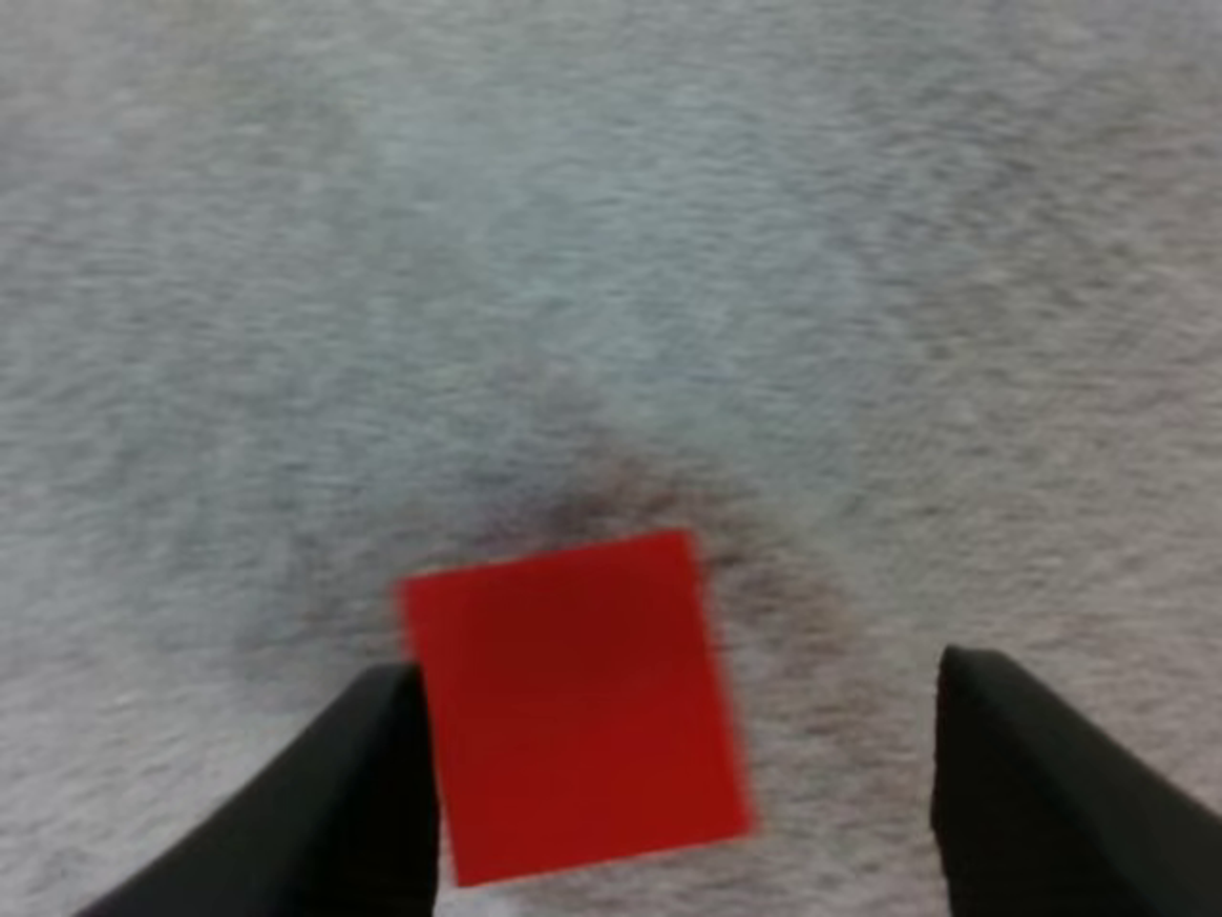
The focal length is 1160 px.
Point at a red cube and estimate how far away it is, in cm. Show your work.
Pixel: (575, 709)
Edges: (546, 553), (605, 862)
Apparent span = sqrt((605 - 546)**2 + (862 - 553)**2) = 315 px
Real span ~ 3.5 cm
Depth = focal length * real span / apparent span = 1160 * 3.5 / 315 = 12.9 cm
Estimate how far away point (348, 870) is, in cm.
9.3
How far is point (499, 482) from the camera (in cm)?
17.1
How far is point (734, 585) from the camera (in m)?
0.172
